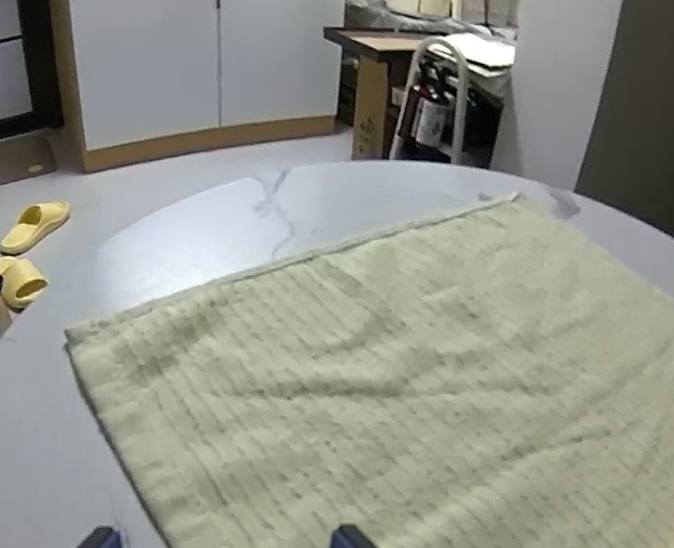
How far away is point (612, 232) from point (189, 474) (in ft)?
1.216

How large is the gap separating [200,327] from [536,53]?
1.185m

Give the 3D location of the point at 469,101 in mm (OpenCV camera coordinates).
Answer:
(321, -414, 1339)

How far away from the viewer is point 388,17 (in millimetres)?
2080

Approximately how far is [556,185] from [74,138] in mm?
1583

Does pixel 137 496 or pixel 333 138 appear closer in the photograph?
pixel 137 496

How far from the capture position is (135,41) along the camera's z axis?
5.700 ft

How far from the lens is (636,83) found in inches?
44.36

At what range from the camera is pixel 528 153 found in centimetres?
130.2

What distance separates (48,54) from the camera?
1.999 meters

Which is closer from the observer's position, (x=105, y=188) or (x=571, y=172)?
(x=571, y=172)

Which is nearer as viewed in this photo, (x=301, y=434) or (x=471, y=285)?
(x=301, y=434)

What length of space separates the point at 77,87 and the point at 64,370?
69.92 inches

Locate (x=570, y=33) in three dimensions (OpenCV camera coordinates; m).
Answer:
(0.503, -0.521, 1.108)

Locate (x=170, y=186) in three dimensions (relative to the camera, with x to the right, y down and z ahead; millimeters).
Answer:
(-529, -296, 1870)

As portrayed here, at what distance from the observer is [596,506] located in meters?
0.214

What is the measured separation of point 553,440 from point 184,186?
1774mm

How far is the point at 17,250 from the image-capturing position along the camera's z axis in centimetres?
147.5

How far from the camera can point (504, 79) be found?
50.55 inches

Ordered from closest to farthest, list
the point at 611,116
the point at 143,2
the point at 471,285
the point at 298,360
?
the point at 298,360, the point at 471,285, the point at 611,116, the point at 143,2

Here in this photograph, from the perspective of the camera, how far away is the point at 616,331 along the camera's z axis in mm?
322

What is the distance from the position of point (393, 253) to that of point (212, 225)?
10.9cm

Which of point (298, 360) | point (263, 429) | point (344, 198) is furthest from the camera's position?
point (344, 198)
